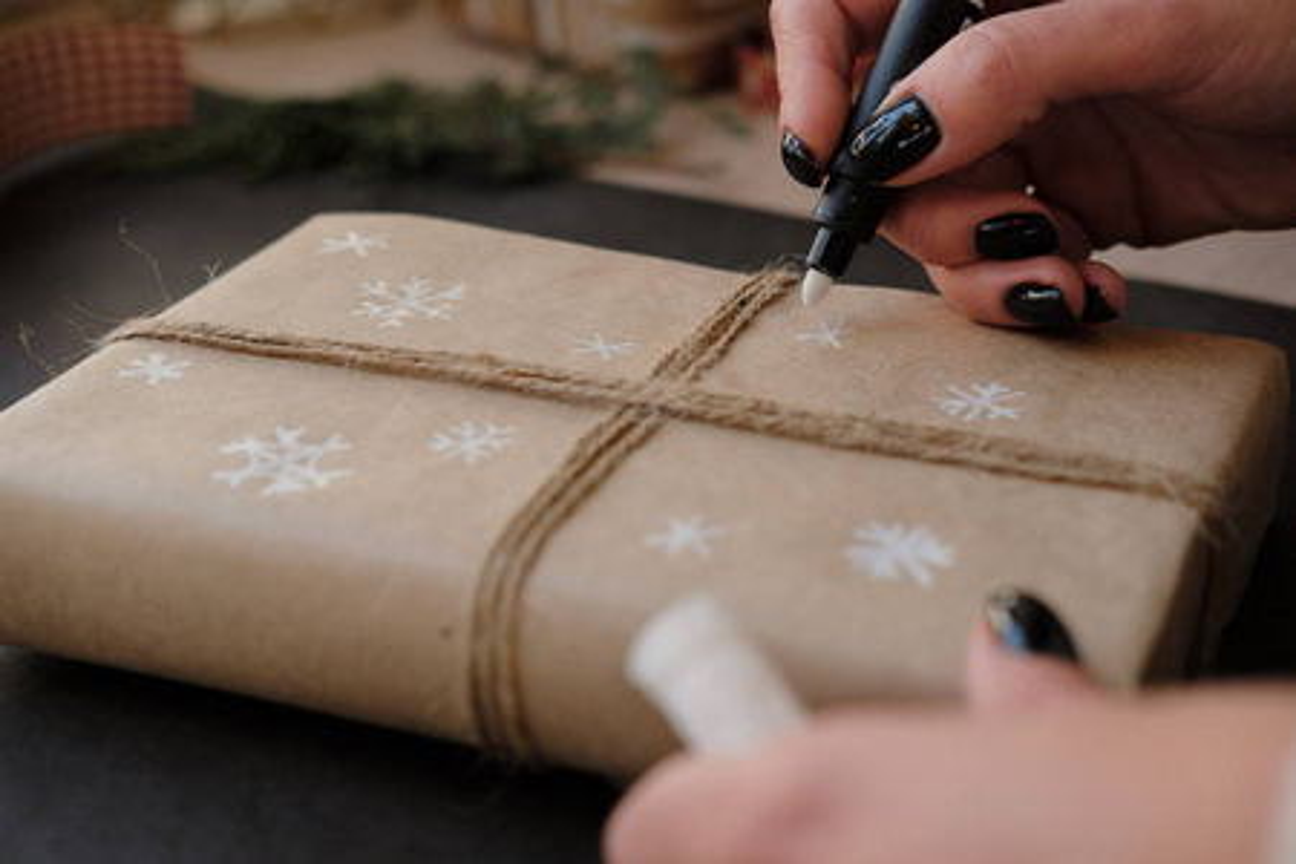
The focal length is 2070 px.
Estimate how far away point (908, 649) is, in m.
0.32
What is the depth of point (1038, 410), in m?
0.38
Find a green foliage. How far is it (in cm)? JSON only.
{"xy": [427, 131], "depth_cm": 67.4}
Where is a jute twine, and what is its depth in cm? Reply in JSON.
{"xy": [629, 433], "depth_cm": 37.6}
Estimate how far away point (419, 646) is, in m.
0.35
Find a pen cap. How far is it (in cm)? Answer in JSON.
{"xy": [709, 678], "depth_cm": 29.1}
